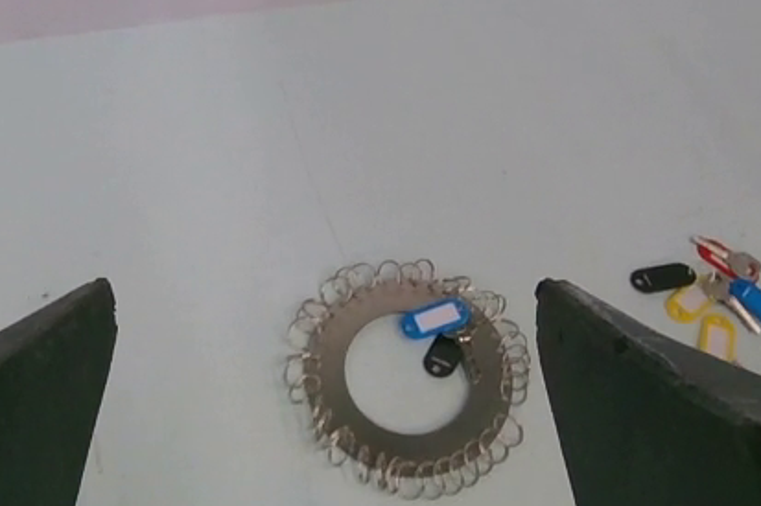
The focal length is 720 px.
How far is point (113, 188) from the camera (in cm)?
54.8
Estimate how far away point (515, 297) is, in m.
0.524
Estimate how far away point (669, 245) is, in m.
0.560
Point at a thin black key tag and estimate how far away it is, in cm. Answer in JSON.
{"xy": [662, 278], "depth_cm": 53.5}
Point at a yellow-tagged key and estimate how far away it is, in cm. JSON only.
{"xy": [719, 335], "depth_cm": 51.4}
